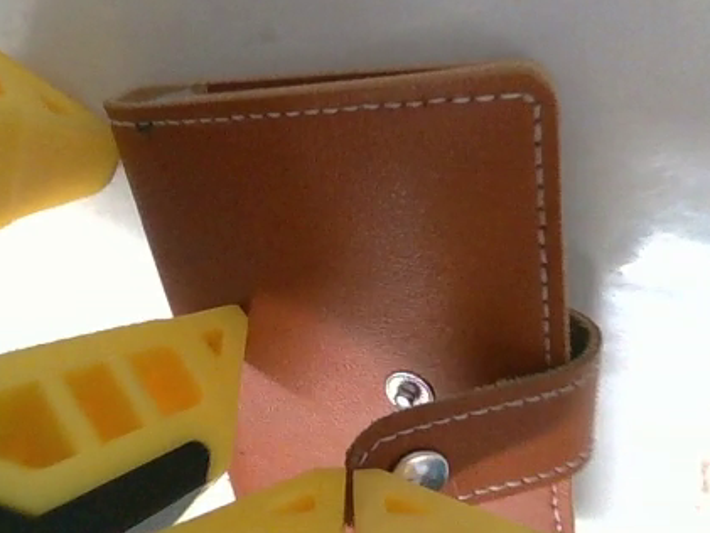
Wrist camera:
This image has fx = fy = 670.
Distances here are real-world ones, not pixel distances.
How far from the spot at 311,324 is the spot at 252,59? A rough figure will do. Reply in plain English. ~46 millimeters
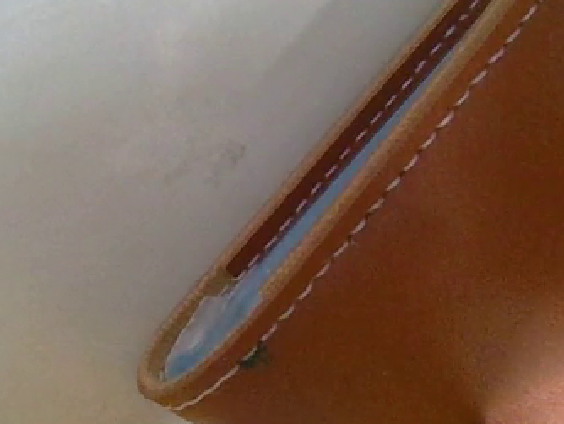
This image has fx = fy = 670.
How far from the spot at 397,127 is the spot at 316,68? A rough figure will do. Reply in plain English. ~16 millimeters
